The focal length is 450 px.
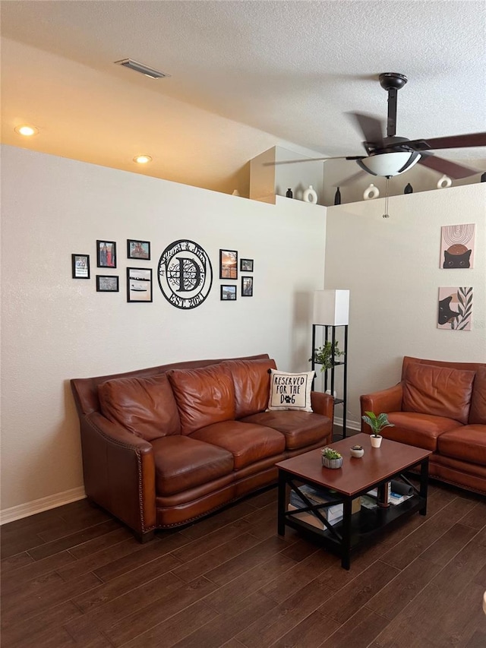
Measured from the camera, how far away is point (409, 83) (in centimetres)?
322

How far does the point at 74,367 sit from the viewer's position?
339cm

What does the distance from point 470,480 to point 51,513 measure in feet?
10.3

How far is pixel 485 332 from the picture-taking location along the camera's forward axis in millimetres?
4281

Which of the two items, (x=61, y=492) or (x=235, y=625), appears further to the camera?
(x=61, y=492)

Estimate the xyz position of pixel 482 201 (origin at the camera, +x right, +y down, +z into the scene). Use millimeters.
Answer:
(2263, -1155, 4270)

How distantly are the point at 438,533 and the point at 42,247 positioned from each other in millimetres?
3315

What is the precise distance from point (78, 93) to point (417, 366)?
12.8 feet

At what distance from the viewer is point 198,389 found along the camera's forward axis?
378 cm

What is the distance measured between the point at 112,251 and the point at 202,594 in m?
2.45

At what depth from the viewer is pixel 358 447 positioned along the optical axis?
10.3ft

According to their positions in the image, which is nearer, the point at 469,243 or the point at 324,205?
the point at 469,243

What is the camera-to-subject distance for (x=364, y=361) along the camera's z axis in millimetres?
5223

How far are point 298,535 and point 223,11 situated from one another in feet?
10.4

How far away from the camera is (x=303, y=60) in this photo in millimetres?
2992

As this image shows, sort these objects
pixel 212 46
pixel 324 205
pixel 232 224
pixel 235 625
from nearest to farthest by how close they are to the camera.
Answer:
pixel 235 625 < pixel 212 46 < pixel 232 224 < pixel 324 205

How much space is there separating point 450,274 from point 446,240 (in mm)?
345

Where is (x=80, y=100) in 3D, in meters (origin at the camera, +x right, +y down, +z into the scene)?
(-1.31, -1.80, 3.63)

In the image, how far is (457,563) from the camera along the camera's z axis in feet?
8.72

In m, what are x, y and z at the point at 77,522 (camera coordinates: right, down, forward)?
(-1.13, 1.35, 3.08)

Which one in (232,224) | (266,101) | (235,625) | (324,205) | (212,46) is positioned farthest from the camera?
(324,205)

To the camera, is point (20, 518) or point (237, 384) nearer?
point (20, 518)

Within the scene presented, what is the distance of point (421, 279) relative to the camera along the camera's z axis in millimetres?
4711
